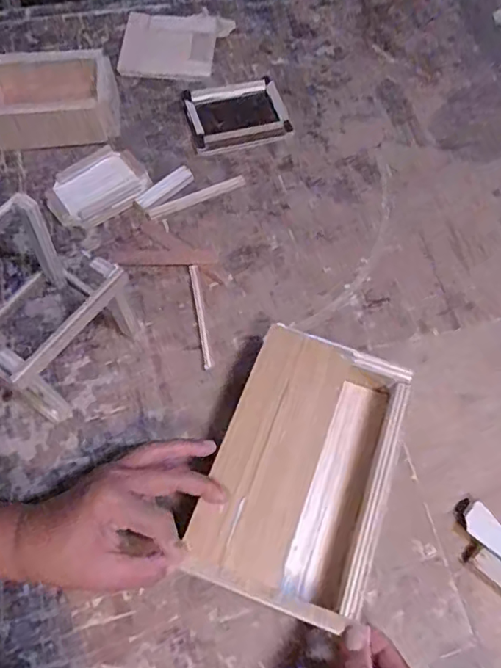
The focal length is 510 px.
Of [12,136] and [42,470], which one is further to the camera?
[12,136]

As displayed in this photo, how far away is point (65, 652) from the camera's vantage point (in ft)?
1.334

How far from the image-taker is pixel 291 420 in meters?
0.431

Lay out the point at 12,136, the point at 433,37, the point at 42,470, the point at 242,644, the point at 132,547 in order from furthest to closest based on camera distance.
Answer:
the point at 433,37
the point at 12,136
the point at 42,470
the point at 242,644
the point at 132,547

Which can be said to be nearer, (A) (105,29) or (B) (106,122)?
(B) (106,122)

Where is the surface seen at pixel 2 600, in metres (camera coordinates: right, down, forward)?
(-0.201, 0.217, 0.417)

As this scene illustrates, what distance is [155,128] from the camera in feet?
2.053

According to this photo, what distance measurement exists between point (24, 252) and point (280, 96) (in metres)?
0.360

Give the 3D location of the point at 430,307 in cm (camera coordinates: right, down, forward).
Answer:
(18.8, -2.7, 53.6)

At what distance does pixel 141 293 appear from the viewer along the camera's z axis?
539 millimetres

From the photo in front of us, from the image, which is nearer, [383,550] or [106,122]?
[383,550]

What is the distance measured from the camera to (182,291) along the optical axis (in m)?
0.535

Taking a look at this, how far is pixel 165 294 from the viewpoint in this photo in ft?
1.757

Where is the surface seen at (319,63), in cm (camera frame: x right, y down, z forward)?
(9.1, -35.4, 67.3)

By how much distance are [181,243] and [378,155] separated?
0.262 metres

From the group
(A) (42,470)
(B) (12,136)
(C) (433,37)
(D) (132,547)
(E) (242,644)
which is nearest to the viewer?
(D) (132,547)

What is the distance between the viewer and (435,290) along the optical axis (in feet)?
1.787

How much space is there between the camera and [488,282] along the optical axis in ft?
1.803

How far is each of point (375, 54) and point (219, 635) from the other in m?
0.695

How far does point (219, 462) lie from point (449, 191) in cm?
41.4

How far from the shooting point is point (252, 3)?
731 millimetres

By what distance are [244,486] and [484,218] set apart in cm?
41.0

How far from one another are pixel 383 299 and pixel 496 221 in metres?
0.172
